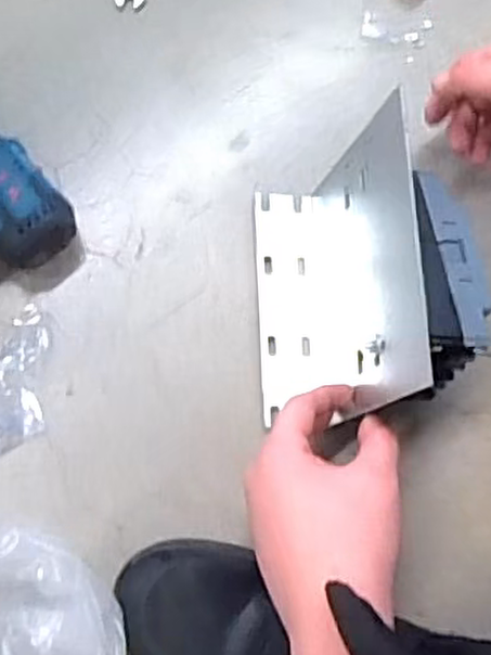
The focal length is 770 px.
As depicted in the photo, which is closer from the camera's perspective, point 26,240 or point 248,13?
point 26,240

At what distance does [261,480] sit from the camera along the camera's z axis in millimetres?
443

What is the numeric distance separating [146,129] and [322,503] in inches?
12.76

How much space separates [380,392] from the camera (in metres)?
0.50

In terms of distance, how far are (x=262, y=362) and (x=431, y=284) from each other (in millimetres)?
131

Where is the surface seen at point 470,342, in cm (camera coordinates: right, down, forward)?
(12.8, 0.8, 46.1)

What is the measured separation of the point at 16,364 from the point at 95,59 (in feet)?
0.83

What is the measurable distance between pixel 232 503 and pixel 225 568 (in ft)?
0.21

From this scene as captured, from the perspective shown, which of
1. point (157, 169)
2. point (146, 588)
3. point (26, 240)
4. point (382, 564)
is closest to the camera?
point (382, 564)

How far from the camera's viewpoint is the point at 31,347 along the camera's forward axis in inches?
21.12

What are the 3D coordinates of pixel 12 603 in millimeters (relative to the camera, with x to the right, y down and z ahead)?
(-143, 169, 460)

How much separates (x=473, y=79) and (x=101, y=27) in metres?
0.29

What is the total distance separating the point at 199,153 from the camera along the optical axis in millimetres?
593

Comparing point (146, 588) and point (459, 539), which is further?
point (459, 539)

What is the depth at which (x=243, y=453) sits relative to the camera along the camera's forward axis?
0.53 m

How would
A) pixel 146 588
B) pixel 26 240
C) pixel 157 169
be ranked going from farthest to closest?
pixel 157 169 → pixel 26 240 → pixel 146 588

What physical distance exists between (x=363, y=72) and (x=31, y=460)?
15.37 inches

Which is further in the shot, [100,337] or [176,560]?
[100,337]

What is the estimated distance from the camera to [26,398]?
20.73 inches

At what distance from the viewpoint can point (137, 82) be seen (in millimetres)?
600

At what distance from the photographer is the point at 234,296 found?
1.839 feet

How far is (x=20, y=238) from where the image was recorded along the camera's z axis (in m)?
0.51

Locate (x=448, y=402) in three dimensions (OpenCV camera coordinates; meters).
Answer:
(0.139, 0.052, 0.557)
